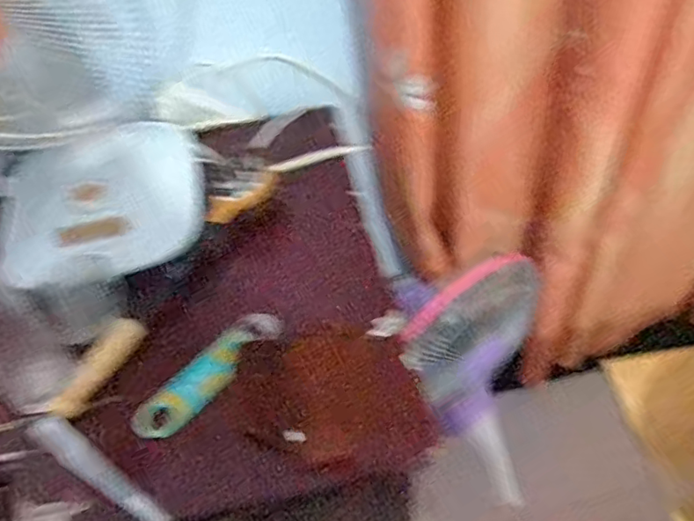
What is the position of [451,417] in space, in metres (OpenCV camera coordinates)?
(0.237, 0.355, 1.333)

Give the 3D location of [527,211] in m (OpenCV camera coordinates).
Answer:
(0.339, -0.092, 1.107)

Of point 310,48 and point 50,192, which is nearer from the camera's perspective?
point 50,192

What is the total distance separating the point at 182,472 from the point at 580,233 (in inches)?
32.97

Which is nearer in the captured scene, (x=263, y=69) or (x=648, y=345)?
(x=263, y=69)

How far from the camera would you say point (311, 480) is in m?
1.11

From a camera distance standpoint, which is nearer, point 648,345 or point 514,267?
point 514,267

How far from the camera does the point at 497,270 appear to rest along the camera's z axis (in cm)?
122.1

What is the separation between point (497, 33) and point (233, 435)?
796 mm

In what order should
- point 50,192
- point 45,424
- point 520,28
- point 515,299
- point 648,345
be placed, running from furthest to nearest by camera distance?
point 648,345 → point 515,299 → point 520,28 → point 50,192 → point 45,424

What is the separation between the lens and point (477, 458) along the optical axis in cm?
132.2

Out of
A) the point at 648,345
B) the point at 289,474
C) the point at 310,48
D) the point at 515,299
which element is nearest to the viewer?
the point at 310,48

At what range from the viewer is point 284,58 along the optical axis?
0.94m

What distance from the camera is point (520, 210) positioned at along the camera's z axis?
1.11 metres

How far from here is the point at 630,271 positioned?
131.9 centimetres

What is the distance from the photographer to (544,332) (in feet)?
4.34

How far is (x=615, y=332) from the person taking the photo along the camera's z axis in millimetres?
1405

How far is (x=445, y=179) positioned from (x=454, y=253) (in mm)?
220

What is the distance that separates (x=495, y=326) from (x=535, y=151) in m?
0.48

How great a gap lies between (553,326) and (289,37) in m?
0.83

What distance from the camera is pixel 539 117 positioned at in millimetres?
953

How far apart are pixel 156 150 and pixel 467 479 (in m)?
0.98

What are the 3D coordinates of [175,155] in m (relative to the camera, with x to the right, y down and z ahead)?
(-0.231, -0.141, 0.793)
